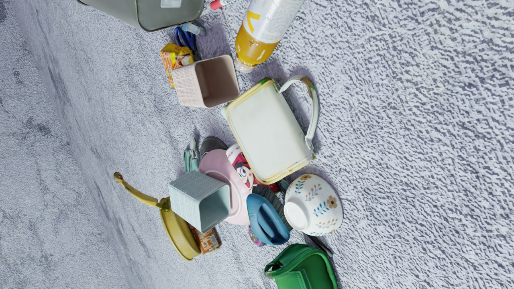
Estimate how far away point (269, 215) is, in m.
0.655
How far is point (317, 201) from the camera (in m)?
0.615
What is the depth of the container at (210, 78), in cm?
74.4
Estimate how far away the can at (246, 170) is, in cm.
75.0
